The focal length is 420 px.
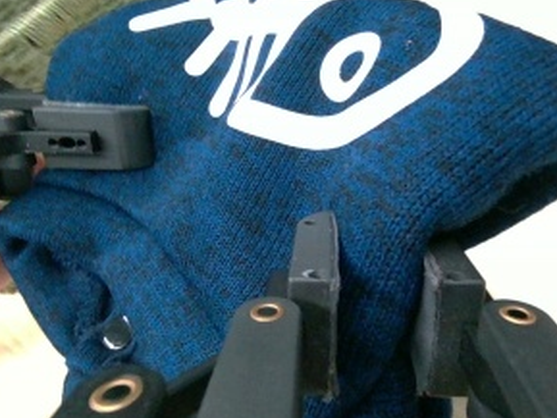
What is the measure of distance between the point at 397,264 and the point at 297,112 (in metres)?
0.048

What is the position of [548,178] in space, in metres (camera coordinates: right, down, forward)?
(0.056, -0.006, 0.081)

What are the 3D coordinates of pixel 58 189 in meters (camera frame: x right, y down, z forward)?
(-0.091, -0.008, 0.186)

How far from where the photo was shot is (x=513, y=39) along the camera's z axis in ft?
0.256

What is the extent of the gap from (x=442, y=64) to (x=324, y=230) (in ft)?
0.136

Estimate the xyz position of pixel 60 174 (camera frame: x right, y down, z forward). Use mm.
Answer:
(-90, -14, 185)

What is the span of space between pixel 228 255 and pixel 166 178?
6.7 cm

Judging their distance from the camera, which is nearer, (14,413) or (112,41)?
(112,41)

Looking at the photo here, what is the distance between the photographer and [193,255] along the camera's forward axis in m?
0.139

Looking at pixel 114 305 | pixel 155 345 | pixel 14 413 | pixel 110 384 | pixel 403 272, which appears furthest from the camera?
pixel 14 413

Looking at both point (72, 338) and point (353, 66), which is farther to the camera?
point (72, 338)

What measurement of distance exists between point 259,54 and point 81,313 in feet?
0.389

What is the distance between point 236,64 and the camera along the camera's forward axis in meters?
0.159

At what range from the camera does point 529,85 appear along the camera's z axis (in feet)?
0.238

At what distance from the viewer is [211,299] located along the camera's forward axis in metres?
0.120

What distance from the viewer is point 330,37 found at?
10.5 cm

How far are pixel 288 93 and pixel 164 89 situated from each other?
0.084 metres

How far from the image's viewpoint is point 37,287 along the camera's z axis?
17.2 cm

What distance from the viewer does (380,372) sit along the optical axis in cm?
8.1

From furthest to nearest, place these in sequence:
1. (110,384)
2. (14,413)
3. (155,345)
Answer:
1. (14,413)
2. (155,345)
3. (110,384)

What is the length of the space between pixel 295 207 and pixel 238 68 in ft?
0.253

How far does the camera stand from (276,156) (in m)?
0.109
